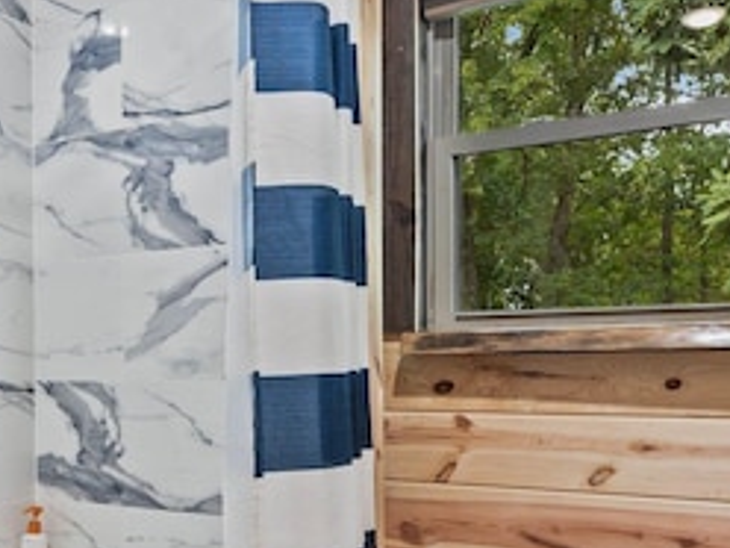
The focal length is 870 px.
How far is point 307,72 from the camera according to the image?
1.59m

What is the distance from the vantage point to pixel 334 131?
1616mm

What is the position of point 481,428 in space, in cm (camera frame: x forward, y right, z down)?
(198, 25, 35)

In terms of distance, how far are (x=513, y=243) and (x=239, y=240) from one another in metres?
0.86

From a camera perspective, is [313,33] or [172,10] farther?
[172,10]

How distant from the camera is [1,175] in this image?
213 cm

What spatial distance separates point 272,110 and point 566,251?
852 millimetres

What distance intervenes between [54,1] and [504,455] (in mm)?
1615

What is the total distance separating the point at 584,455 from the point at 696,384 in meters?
0.26

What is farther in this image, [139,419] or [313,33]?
[139,419]

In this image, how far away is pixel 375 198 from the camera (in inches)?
77.7

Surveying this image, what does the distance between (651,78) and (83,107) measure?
134 centimetres

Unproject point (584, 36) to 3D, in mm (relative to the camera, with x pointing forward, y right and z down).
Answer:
(2162, 485, -530)

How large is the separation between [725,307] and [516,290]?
0.43 m

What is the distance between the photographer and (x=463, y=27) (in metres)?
2.27

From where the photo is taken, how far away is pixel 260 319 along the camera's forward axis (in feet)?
4.88

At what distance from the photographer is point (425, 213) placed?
2190mm

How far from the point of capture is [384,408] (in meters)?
2.05

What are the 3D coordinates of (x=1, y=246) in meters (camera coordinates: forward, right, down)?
(2.11, -0.92, -0.07)

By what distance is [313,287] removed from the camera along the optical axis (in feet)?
5.09
